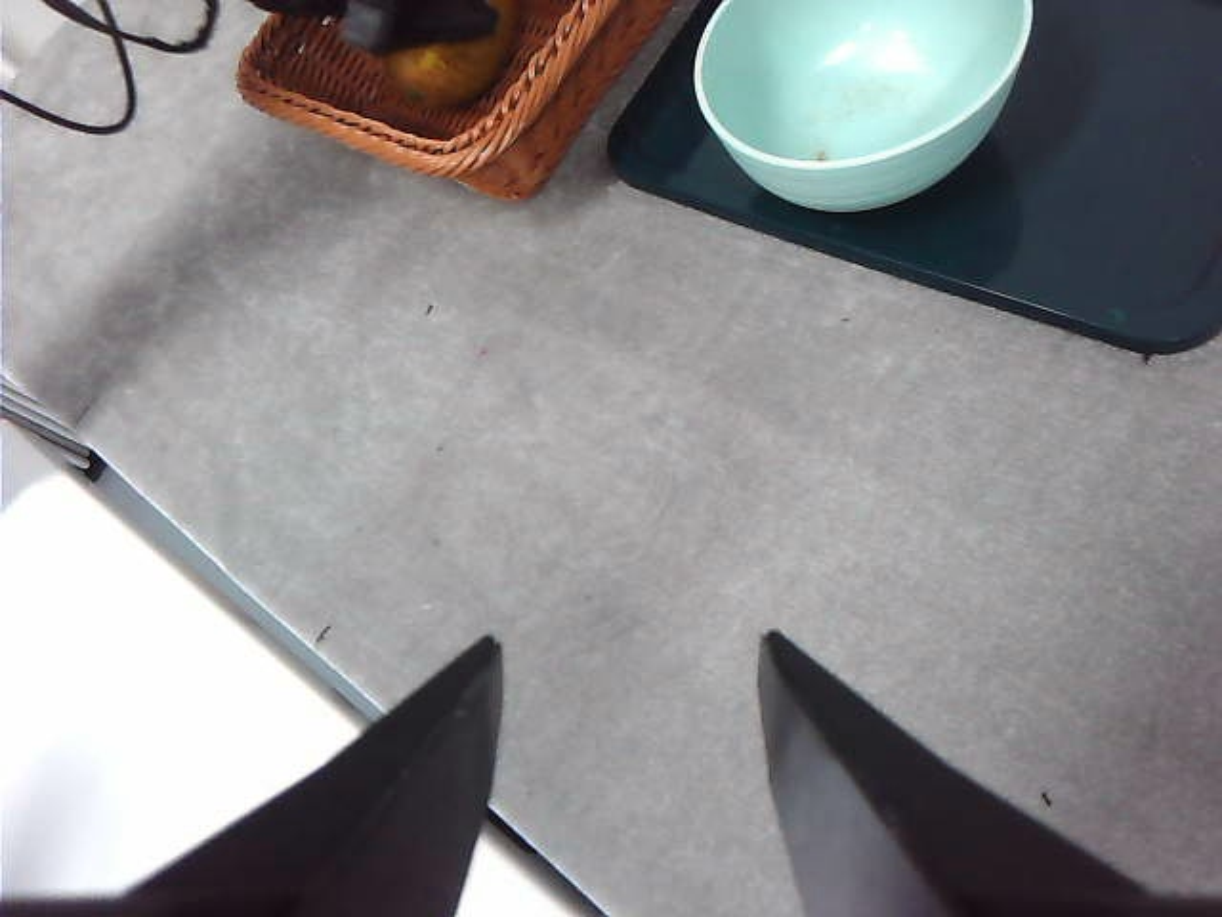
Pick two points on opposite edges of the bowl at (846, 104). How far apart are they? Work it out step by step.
Real size: about 10.4 cm
Opposite edges: (699, 106), (1001, 106)
Size in the image = 1001 - 699 = 302 px
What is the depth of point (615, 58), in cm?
41.8
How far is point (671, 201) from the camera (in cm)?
39.4
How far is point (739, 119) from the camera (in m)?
0.35
